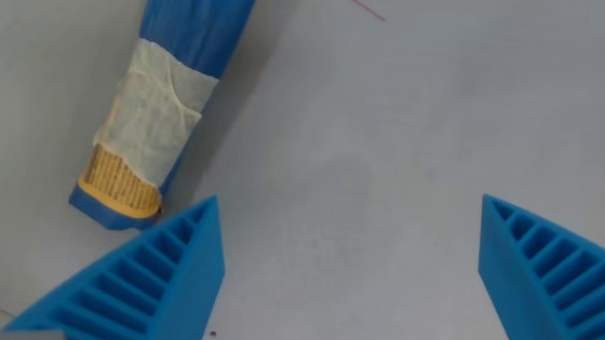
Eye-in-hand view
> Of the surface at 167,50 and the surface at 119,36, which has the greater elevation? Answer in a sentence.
The surface at 167,50 is higher.
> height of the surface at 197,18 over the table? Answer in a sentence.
Its height is 3cm.
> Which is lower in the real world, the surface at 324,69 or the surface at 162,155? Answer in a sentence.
It's the surface at 324,69.
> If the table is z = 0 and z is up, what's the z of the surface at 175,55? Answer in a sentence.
It's 3cm up.
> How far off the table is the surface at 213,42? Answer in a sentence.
It's 3cm up.
